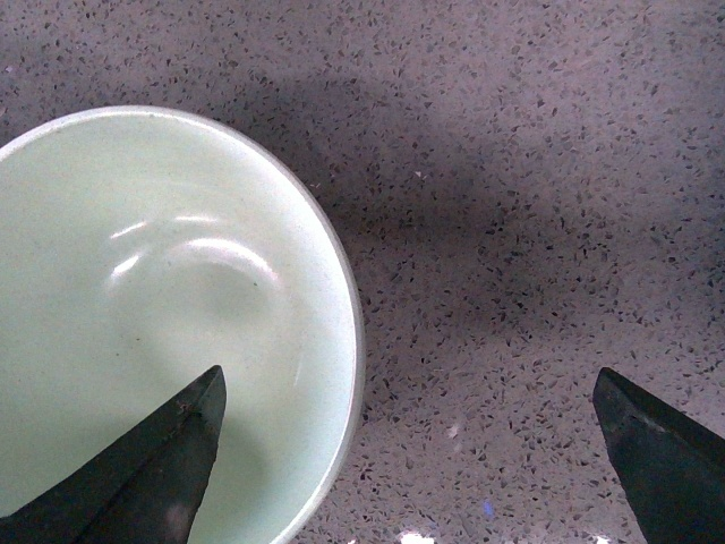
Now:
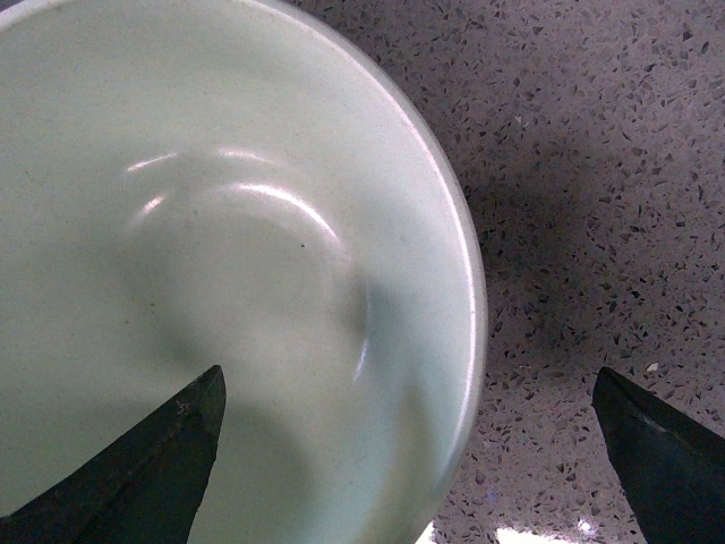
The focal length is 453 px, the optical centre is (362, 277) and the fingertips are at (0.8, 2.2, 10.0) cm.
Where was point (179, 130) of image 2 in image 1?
[152, 203]
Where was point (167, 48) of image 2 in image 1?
[137, 149]
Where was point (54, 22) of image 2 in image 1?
[56, 139]
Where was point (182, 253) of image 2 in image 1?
[161, 296]
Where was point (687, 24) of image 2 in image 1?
[539, 95]
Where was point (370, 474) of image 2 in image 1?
[310, 461]
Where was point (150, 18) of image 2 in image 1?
[123, 131]
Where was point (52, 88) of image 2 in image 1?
[54, 181]
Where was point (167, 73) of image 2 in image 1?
[138, 164]
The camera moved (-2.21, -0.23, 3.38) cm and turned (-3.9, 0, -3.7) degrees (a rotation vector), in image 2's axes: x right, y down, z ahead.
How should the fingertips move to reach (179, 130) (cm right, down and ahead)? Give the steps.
Same point in image 1: (152, 203)
Lens distortion: small
With the camera's turn undone = (152, 203) rotated by (3.9, 0, 3.7) degrees = (155, 157)
Shift in y = 157 − 130 = 27 px
Pixels from centre = 157 − 277 = -120 px
Depth = (focal length × move down − pixels from centre × move ahead) ÷ shift = (453 × (-0.23) − (-120) × 3.38) ÷ 27 = (-104.19 − (-405.6)) ÷ 27 = 301.41 ÷ 27 = 11.2 cm
Right of the camera = (x − centre x) × depth ÷ focal length = (179 − 362) × 11.2 ÷ 453 = -4.5 cm
Down from the camera = (y − centre y) × depth ÷ focal length = (130 − 277) × 11.2 ÷ 453 = -3.6 cm
Offset = (right, down, depth) − fingertips = (-4.5, -3.6, 11.2) − (0.8, 2.2, 10.0) = (-5.3, -5.8, 1.2) cm
Would closing now pinch that exact spot? no
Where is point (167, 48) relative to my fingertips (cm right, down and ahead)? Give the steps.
Same point in image 1: (137, 149)
Lens distortion: small
With the camera's turn undone = (137, 149) rotated by (3.9, 0, 3.7) degrees = (142, 100)
Shift in y = 100 − 48 = 52 px
Pixels from centre = 100 − 277 = -177 px
Depth = (focal length × move down − pixels from centre × move ahead) ÷ shift = (453 × (-0.23) − (-177) × 3.38) ÷ 52 = (-104.19 − (-598.26)) ÷ 52 = 494.07 ÷ 52 = 9.5 cm
Right of the camera = (x − centre x) × depth ÷ focal length = (167 − 362) × 9.5 ÷ 453 = -4.1 cm
Down from the camera = (y − centre y) × depth ÷ focal length = (48 − 277) × 9.5 ÷ 453 = -4.8 cm
Offset = (right, down, depth) − fingertips = (-4.1, -4.8, 9.5) − (0.8, 2.2, 10.0) = (-4.9, -7.0, -0.5) cm
Would closing now pinch that exact spot? no
